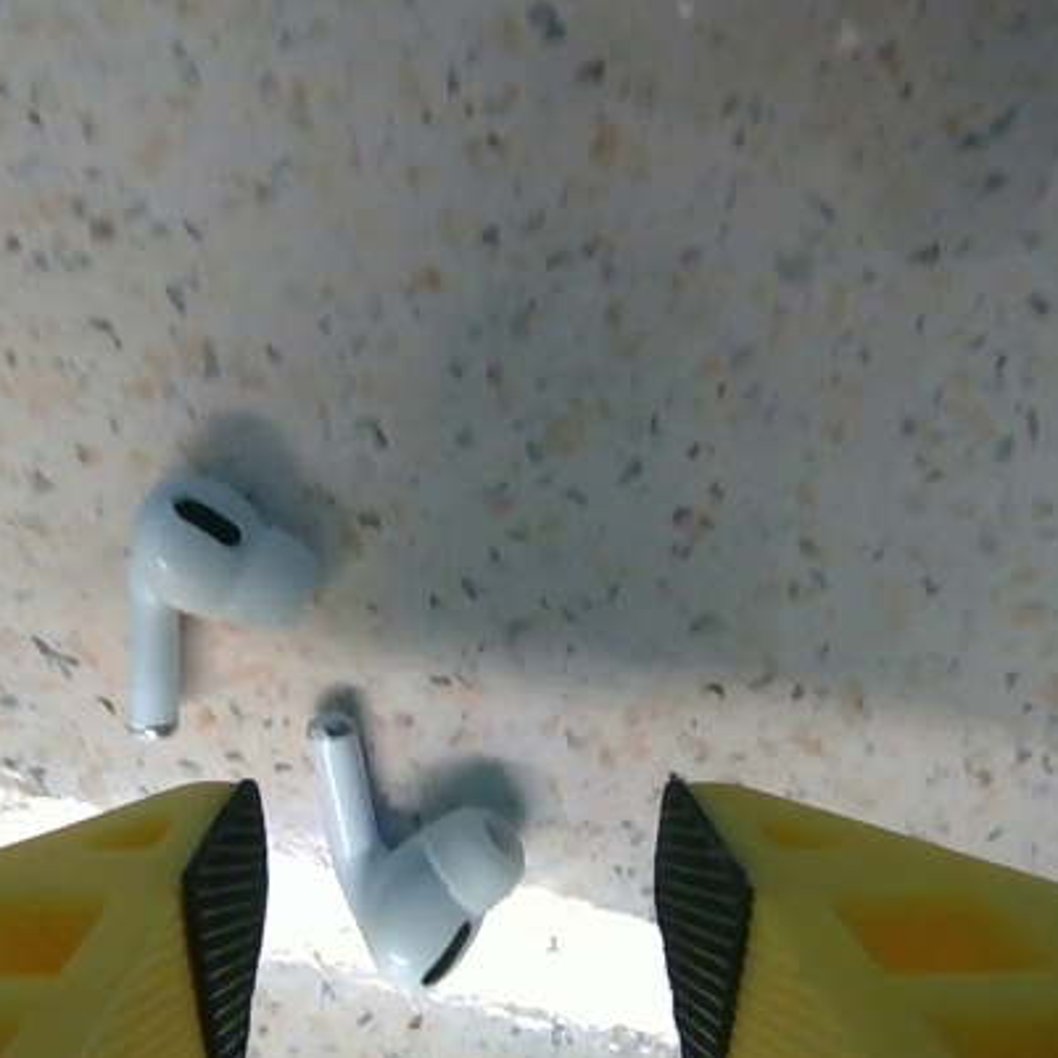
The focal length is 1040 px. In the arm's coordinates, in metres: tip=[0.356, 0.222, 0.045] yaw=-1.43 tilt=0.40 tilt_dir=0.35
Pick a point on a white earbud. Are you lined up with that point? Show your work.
White earbud: at (420, 895)
Where the gripper would land: (483, 712)
Gap right in the picture ≈ -0.008 m
Gap up in the picture ≈ -0.024 m
Picture right, in the arm's axes = (cos(yaw), sin(yaw)) = (cos(-1.43), sin(-1.43)) = (0.140, -0.990)
Picture up, in the arm's axes = (-sin(yaw), cos(yaw)) = (0.990, 0.140)
Move = gap right · picture right + gap up · picture up = -0.008 · (0.140, -0.990) + (-0.024) · (0.990, 0.140) = (-0.025, 0.005) m
Target = tip + move = (0.356, 0.222) + (-0.025, 0.005) = (0.331, 0.227) m
Length of the move = √((-0.025)² + 0.005²) = 0.025 m
Lined up (within 0.02 m)? 0.025 ≥ 0.02, so no
